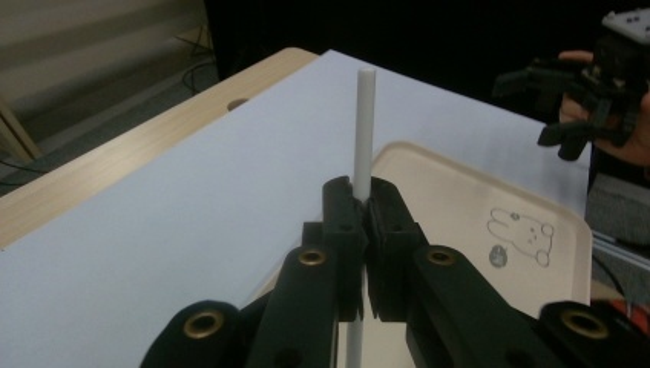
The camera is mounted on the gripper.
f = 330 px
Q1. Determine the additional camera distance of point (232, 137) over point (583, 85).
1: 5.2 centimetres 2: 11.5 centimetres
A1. 2

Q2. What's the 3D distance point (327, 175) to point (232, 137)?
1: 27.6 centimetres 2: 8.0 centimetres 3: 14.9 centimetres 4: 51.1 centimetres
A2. 3

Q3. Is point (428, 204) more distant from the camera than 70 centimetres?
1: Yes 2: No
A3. 2

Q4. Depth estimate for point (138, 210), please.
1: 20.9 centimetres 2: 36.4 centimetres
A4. 2

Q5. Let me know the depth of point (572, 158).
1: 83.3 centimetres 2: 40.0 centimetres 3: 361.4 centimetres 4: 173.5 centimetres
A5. 2

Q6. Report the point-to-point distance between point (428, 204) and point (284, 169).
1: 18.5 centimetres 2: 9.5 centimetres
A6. 1

